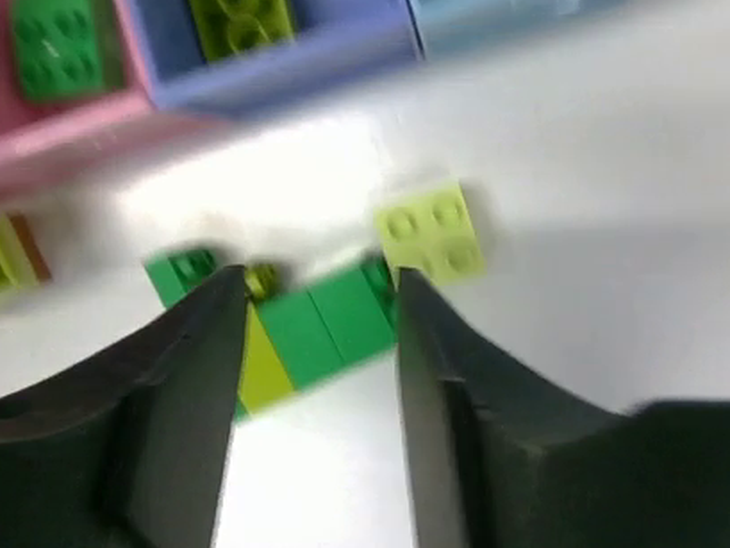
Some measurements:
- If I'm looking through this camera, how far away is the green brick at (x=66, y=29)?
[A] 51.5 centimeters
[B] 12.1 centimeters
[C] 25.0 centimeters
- [C] 25.0 centimeters
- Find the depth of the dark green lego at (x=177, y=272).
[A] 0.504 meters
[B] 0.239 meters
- [B] 0.239 meters
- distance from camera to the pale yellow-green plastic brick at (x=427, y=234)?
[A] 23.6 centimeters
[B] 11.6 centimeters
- [A] 23.6 centimeters
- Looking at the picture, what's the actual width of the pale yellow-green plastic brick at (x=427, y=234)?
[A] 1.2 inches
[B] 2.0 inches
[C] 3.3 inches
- [A] 1.2 inches
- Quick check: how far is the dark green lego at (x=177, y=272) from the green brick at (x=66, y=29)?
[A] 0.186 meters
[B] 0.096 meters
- [B] 0.096 meters
